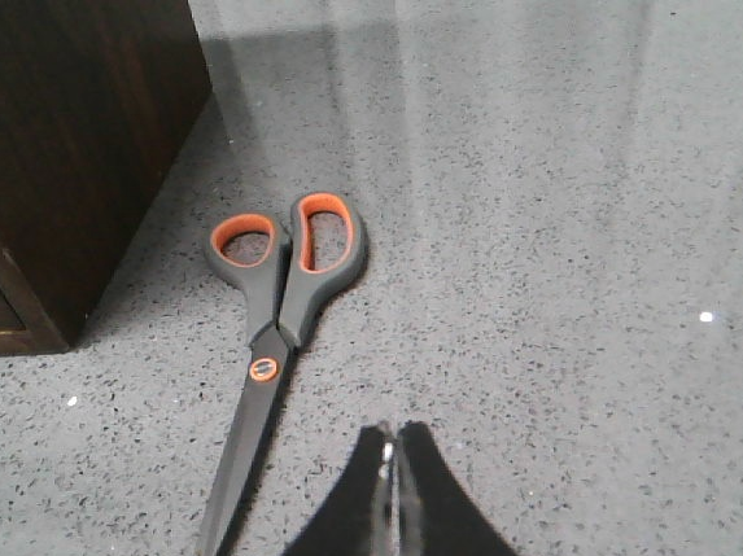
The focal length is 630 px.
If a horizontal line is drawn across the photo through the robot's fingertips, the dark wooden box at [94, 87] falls above it.
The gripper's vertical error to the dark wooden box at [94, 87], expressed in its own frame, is 6 cm up.
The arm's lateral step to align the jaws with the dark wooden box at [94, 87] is 14 cm left.
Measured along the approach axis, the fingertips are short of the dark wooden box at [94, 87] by 21 cm.
